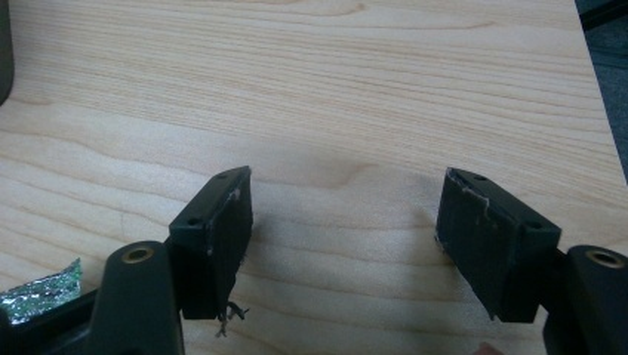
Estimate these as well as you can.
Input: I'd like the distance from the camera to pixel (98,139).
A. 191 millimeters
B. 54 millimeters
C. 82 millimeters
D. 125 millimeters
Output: D
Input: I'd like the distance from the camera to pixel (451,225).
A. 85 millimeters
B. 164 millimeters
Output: A
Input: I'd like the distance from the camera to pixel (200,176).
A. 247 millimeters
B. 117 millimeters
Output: B
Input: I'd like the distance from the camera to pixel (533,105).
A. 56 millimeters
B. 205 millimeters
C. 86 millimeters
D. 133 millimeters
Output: D
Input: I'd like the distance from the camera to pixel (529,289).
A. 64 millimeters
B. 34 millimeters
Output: A
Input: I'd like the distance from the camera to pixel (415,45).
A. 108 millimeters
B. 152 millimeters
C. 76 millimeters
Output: B
